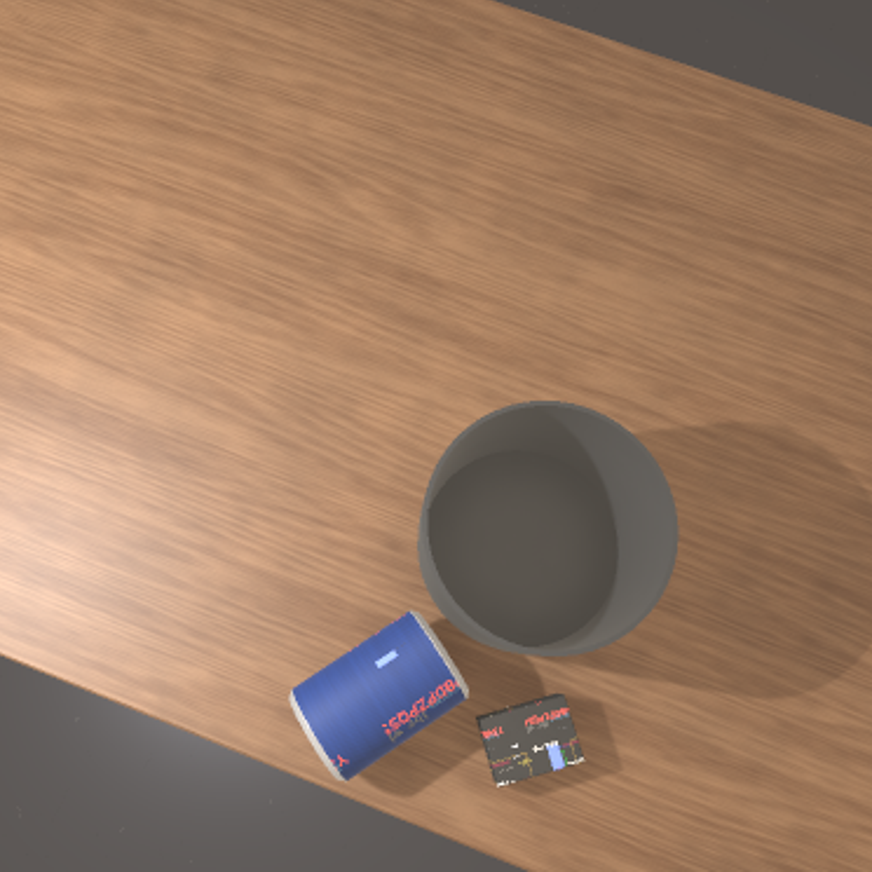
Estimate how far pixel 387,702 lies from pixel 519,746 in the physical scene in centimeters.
10.9 centimetres
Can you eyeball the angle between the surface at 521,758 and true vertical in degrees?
90 degrees
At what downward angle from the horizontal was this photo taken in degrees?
77 degrees
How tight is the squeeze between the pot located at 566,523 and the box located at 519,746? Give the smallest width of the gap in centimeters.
3.2 centimetres
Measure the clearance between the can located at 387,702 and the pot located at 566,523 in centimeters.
1.5 centimetres
